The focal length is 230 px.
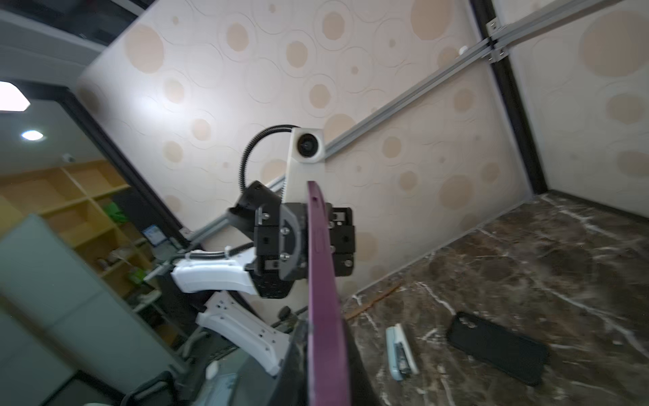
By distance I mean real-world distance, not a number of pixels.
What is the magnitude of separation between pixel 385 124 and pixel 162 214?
0.721 m

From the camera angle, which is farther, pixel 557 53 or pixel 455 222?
pixel 455 222

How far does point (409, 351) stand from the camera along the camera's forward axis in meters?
0.471

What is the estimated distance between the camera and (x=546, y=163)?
2.101ft

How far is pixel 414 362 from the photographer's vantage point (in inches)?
18.75

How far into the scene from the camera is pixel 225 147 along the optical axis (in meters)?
0.667

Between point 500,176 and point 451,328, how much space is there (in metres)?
0.475

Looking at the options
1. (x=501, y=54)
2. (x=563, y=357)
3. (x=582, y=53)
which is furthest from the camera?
(x=501, y=54)

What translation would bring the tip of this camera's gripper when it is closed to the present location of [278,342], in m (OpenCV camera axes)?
(-0.096, 0.224, 0.378)

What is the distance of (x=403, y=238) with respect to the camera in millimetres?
754

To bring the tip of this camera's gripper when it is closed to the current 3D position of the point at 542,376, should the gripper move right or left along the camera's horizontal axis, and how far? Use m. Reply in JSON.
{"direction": "right", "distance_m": 0.342}

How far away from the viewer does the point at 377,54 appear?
59.9 cm

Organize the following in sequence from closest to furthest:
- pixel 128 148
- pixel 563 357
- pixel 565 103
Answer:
pixel 563 357 → pixel 565 103 → pixel 128 148

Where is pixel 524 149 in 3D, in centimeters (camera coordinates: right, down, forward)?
(57.5, -13.9, 65.1)

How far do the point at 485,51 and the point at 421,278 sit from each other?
58.1 centimetres

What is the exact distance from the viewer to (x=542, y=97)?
552 millimetres

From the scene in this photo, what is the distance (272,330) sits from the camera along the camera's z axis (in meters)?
0.486

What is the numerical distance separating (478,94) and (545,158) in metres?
0.250

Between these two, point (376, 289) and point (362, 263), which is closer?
point (376, 289)

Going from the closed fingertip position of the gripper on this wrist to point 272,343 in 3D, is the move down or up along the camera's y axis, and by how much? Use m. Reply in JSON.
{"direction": "down", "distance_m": 0.221}

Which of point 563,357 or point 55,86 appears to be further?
point 55,86

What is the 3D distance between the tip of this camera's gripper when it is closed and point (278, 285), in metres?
0.245

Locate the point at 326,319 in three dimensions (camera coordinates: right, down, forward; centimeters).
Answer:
(0.0, 3.5, 7.1)

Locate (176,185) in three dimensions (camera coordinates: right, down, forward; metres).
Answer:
(-0.458, -0.045, 0.701)

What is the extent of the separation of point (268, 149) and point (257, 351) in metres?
0.479

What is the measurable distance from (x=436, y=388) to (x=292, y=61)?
75.5 cm

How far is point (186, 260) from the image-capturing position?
1.363 ft
